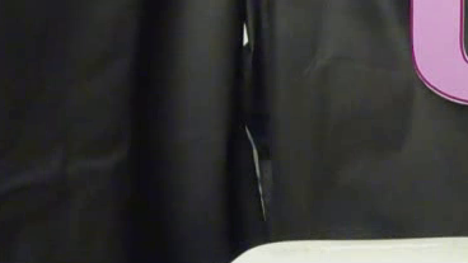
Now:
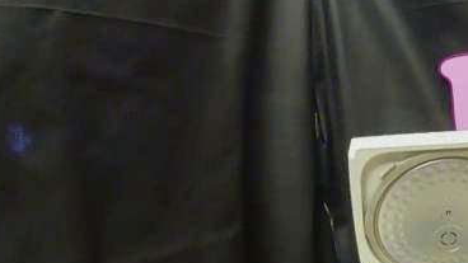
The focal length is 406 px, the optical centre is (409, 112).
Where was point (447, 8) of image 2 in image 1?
out of view
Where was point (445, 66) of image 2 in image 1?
out of view
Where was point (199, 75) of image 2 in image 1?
out of view
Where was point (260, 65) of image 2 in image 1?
out of view
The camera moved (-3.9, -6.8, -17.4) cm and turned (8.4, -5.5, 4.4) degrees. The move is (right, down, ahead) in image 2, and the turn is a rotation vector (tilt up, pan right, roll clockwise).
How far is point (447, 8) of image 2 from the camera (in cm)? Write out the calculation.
In image 1: out of view, so can't triangulate
Depth: about 92.9 cm
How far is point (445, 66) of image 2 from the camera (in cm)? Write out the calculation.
In image 1: out of view, so can't triangulate
Depth: about 91.5 cm
